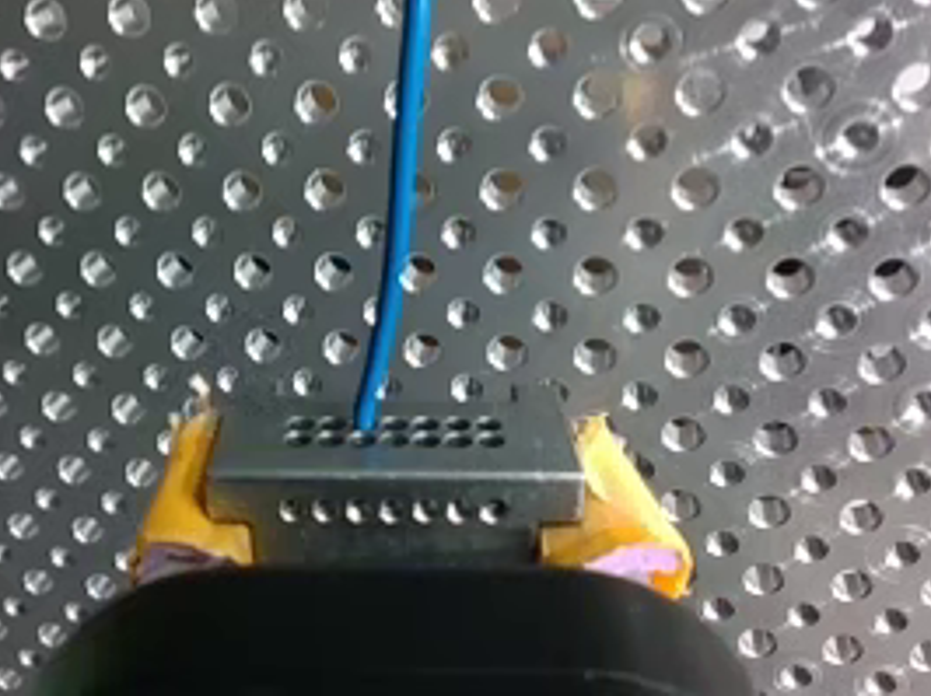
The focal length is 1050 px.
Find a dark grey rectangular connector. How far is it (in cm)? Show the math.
Location: (432, 491)
Edge pixels: (208, 480), (582, 480)
Span in the image = 582 − 208 = 374 px
Actual span ≈ 4.2 cm
Distance from the camera = focal length × actual span ÷ span in the image = 1050 × 4.2 ÷ 374 = 11.8 cm
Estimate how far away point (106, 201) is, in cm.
25.2
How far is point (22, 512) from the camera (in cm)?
30.1
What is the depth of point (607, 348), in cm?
24.4
